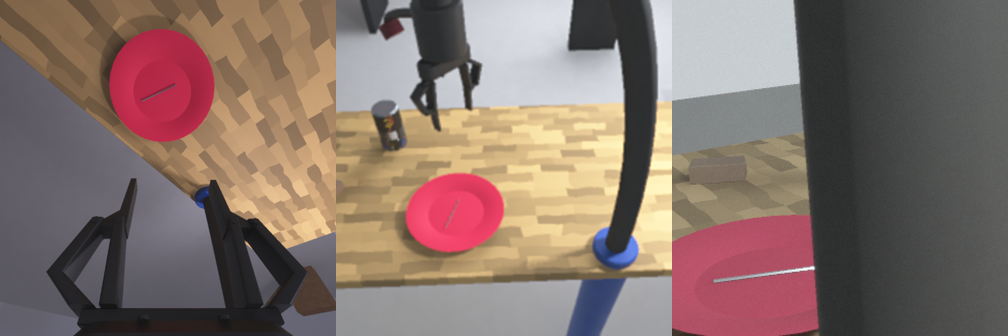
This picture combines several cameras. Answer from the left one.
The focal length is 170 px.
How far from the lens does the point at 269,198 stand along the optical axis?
0.564m

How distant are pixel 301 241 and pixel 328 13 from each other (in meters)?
0.775

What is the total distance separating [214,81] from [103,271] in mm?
2661

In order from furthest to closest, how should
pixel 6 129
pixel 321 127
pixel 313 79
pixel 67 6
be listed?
pixel 6 129, pixel 321 127, pixel 313 79, pixel 67 6

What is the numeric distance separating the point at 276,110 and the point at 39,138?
1.295 meters

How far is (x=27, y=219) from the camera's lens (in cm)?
158.5

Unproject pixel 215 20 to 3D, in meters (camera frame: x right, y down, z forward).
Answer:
(0.084, -0.258, 0.293)

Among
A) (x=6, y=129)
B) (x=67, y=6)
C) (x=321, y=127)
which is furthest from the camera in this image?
(x=6, y=129)

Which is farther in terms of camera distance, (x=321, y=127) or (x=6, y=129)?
(x=6, y=129)

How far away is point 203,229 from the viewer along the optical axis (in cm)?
171.2

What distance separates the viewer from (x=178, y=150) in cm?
45.0

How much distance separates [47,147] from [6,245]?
5.160ft

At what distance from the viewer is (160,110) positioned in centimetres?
38.1

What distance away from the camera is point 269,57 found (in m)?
0.327

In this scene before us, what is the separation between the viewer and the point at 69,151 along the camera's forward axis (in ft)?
3.780

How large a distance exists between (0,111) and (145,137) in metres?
1.123

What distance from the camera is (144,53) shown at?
311 millimetres

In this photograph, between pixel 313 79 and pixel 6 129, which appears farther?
pixel 6 129

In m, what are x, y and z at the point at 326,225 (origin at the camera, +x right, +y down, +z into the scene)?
(0.616, 0.225, 0.659)

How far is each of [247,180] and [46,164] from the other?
1316 mm

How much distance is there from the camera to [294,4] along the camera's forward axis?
282 mm

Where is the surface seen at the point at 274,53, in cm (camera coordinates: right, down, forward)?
(20.5, -22.0, 32.3)

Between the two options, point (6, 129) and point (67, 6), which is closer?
point (67, 6)
